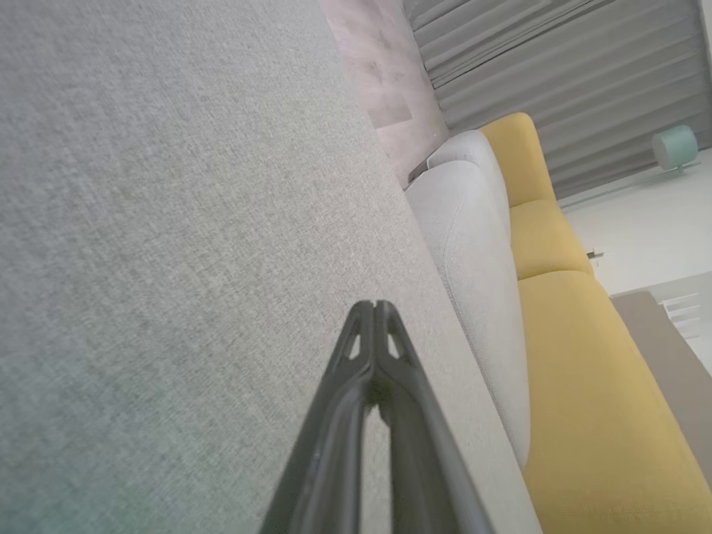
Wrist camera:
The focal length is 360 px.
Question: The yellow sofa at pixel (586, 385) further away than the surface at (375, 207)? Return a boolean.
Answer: True

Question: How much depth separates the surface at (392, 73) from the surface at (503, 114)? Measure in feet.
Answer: About 3.5 feet.

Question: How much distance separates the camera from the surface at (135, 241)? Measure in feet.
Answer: About 0.4 feet.

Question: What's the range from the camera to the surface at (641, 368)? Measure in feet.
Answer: About 3.2 feet.

